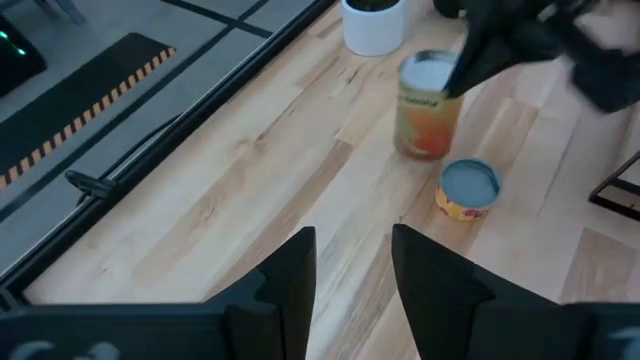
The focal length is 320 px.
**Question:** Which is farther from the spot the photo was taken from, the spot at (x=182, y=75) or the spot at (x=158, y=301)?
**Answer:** spot at (x=182, y=75)

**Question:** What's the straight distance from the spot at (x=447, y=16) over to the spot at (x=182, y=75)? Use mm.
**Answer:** 1807

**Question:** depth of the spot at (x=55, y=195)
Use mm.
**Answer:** 1584

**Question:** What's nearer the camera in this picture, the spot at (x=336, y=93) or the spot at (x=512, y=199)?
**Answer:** spot at (x=512, y=199)

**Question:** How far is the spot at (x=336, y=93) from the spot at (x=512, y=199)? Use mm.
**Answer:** 279

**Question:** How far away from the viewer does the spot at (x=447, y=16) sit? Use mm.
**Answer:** 555

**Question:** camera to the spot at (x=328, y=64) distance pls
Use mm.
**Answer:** 529

